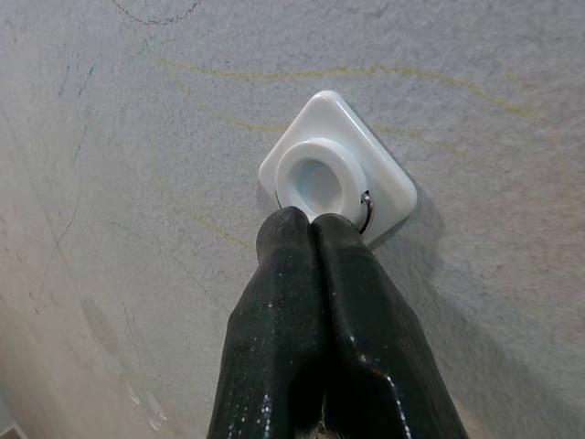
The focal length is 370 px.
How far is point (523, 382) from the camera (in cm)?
10.3
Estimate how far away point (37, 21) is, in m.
0.213
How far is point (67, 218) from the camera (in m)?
0.291
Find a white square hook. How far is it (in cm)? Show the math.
Location: (335, 180)
Edges: (289, 127), (380, 236)
Size in pixels = sqrt((380 - 289)^2 + (236 - 127)^2) = 142 px
True size: about 4.5 cm
Distance = focal length * true size / size in pixels = 370 * 4.5 / 142 = 11.7 cm
